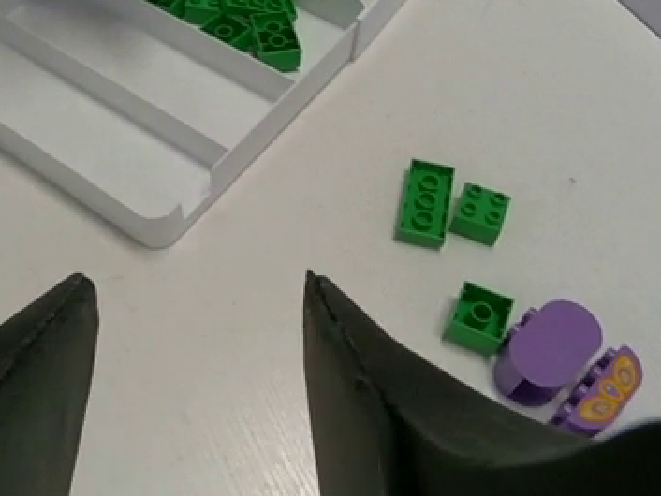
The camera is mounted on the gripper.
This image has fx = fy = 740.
Two claims: the purple rounded plastic brick at (555,339) is to the left of the green lego at (429,180), or the purple rounded plastic brick at (555,339) is to the right of the green lego at (429,180), from the camera's view. Which direction appears in the false claim: right or left?
A: left B: right
Answer:
A
Assuming x increases rightward, does the tray at (109,96) have a larger x-coordinate than the image's centre pixel?
A: yes B: no
Answer:
B
If the purple rounded plastic brick at (555,339) were nudged slightly rightward in the image, would it get farther sideways from the green lego at (429,180)?
A: no B: yes
Answer:
B
In an unaltered print of this photo, which half, left or right, should you tell a friend to check for the green studded plastic brick at (480,214)?
A: left B: right
Answer:
B
